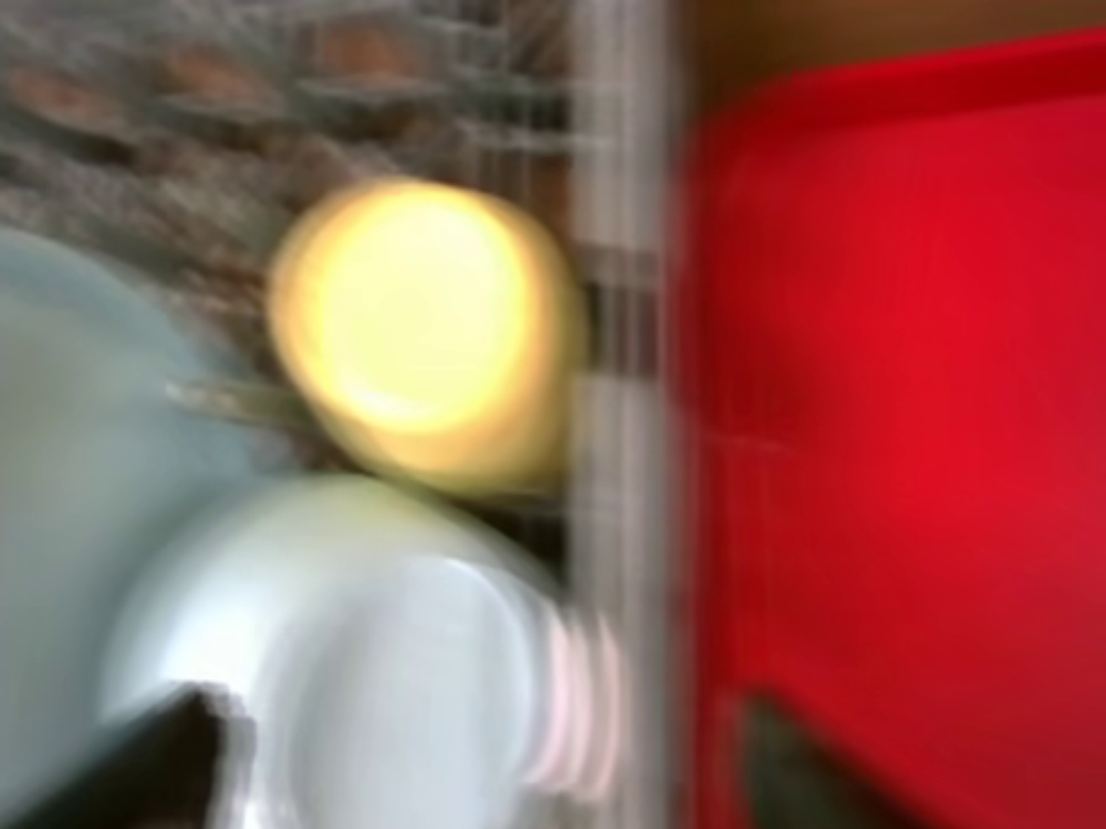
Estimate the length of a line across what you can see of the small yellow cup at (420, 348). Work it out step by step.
Physical size ≈ 6.9 cm
Edge pixels: (396, 477), (452, 187)
Size in pixels = √((452 − 396)² + (477 − 187)²) = 295 px
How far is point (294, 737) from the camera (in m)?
0.18
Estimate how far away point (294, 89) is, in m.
0.27
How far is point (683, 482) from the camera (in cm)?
25.5
